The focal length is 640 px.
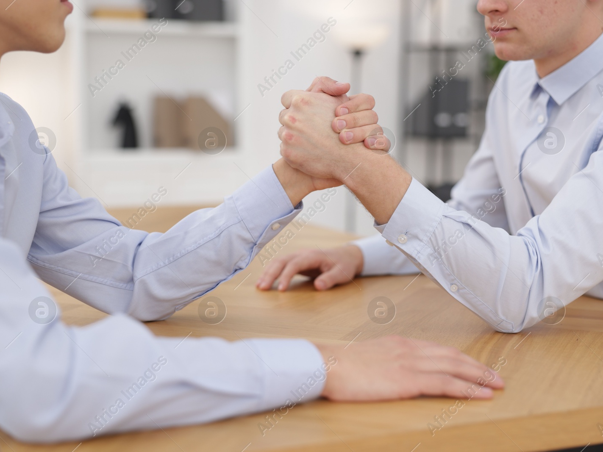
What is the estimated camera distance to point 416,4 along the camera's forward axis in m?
4.54

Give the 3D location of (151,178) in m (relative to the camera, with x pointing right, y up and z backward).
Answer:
(-0.96, 0.31, -4.07)

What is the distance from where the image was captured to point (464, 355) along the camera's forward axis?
79cm

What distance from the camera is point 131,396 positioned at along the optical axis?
62 centimetres

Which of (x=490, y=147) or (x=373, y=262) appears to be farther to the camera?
(x=490, y=147)

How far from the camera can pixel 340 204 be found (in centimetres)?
468

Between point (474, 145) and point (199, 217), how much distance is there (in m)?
3.90

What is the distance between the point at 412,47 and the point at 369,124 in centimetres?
365

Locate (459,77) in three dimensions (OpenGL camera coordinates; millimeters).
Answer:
(1089, 1025, -4387)

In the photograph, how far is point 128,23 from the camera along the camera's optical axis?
3.94 metres

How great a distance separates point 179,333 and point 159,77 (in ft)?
11.6

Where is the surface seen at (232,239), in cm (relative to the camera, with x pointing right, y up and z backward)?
(-11, -2, -105)

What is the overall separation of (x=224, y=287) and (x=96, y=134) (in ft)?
10.4

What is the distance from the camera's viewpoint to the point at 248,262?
106cm

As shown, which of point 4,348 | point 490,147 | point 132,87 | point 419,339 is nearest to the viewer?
point 4,348

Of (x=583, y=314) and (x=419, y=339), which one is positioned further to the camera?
(x=583, y=314)

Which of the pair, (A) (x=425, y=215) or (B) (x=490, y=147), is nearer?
(A) (x=425, y=215)

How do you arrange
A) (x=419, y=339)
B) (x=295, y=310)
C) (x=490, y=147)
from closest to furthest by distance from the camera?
(x=419, y=339), (x=295, y=310), (x=490, y=147)

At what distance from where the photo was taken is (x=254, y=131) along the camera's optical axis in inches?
174

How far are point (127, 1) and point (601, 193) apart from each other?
148 inches

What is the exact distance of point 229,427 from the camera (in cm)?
66

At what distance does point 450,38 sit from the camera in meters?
4.44

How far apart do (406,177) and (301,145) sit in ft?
0.68
